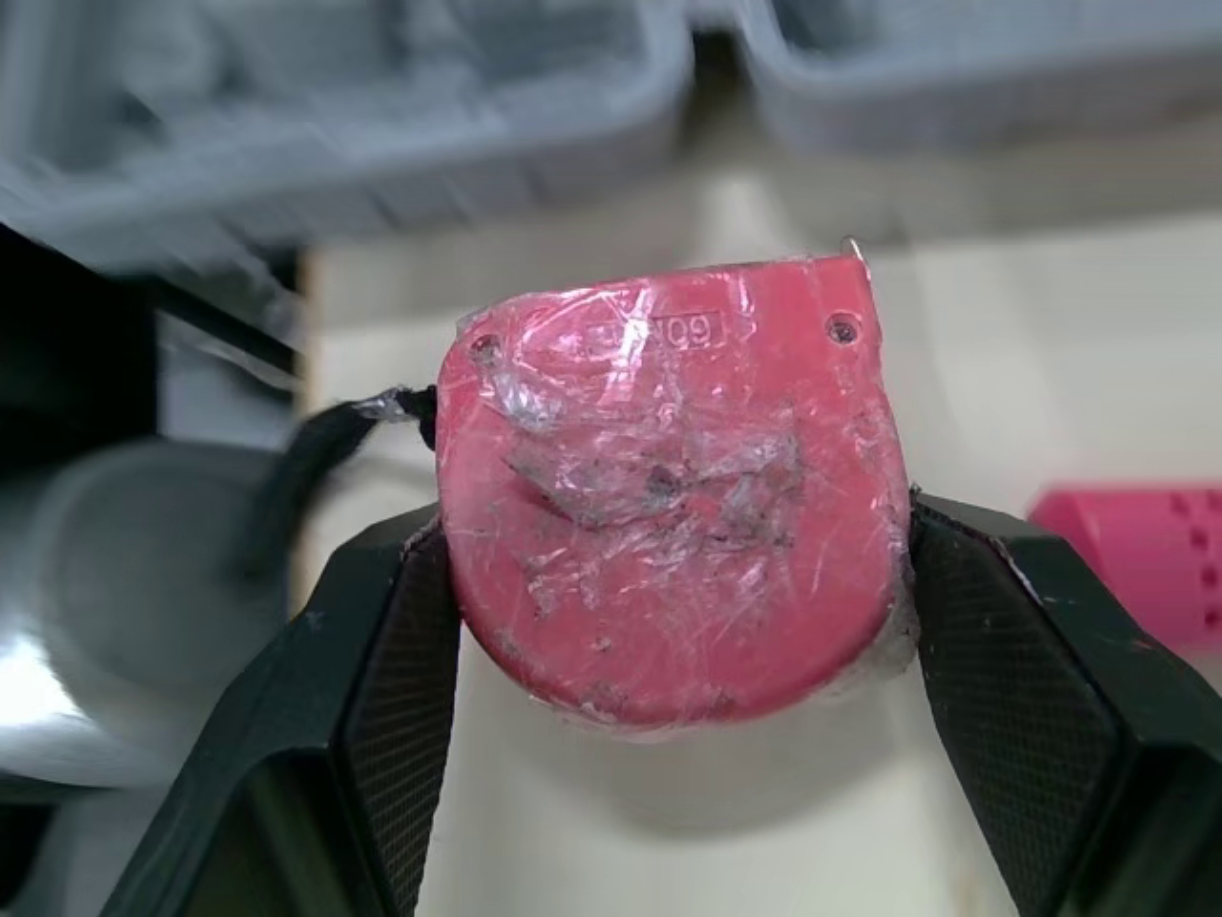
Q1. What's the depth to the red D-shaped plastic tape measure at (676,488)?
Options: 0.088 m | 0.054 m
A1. 0.088 m

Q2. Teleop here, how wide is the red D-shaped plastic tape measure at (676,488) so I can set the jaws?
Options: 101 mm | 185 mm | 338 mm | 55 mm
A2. 55 mm

